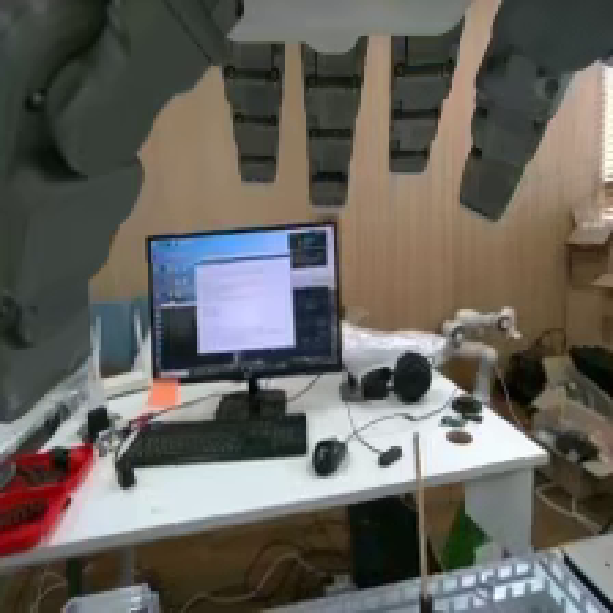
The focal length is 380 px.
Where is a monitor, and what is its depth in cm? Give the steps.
Location: (250, 305)
Endpoints: (152, 314), (337, 299)
Apparent size = √((337 − 152)² + (314 − 299)²) = 186 px
Real size ≈ 52.6 cm
Distance = focal length × real size ÷ apparent size = 380 × 52.6 ÷ 186 = 107.5 cm
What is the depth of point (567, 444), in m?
1.98
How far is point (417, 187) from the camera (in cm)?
277.9
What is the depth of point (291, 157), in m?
2.66
